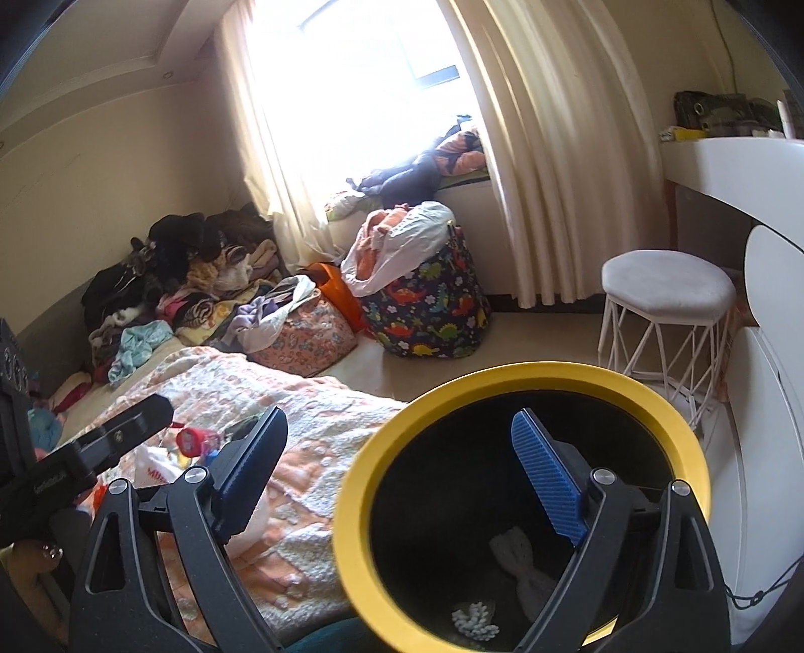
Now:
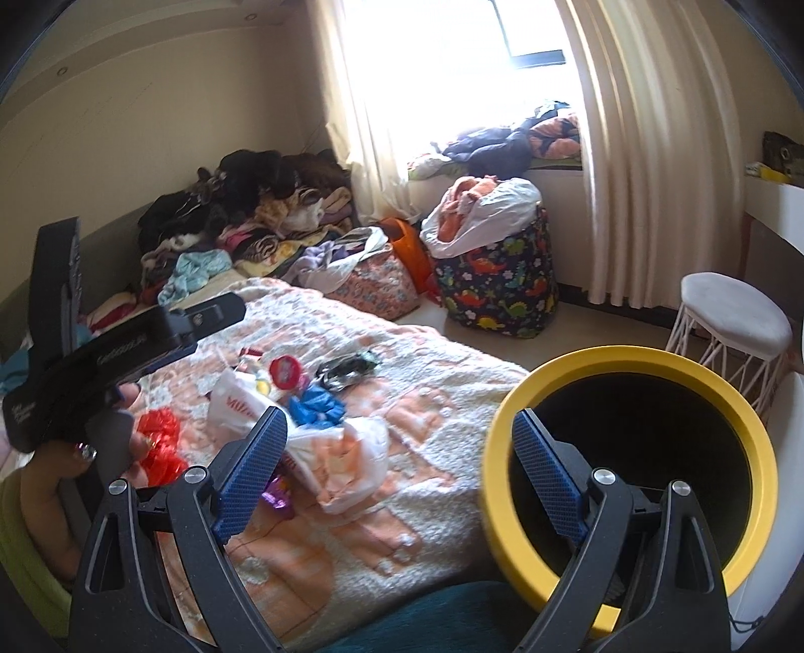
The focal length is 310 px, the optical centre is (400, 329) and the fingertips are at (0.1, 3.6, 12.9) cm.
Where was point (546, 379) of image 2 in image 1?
[414, 417]
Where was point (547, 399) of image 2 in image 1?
[420, 435]
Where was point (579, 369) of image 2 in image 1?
[456, 399]
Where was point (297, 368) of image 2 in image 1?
[198, 438]
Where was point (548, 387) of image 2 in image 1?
[417, 424]
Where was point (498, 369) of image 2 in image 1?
[379, 411]
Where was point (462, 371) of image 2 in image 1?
[342, 419]
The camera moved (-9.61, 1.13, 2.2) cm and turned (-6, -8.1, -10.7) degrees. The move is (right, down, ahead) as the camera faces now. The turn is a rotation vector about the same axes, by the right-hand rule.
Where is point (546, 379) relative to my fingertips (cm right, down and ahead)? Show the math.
Same point in image 1: (414, 417)
Lens distortion: too large to triangulate
Estimated depth ≈ 25.5 cm
Right of the camera ≈ 13.3 cm
Down from the camera ≈ 4.5 cm
From the fingertips = (right, down, depth) − fingertips = (13.3, 4.5, 25.5) − (0.1, 3.6, 12.9) = (13.2, 0.9, 12.6) cm
Between the fingers? no
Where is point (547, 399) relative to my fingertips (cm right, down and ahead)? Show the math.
Same point in image 1: (420, 435)
Lens distortion: too large to triangulate
Estimated depth ≈ 25.2 cm
Right of the camera ≈ 13.3 cm
Down from the camera ≈ 6.3 cm
From the fingertips = (right, down, depth) − fingertips = (13.3, 6.3, 25.2) − (0.1, 3.6, 12.9) = (13.2, 2.7, 12.3) cm
Between the fingers? no
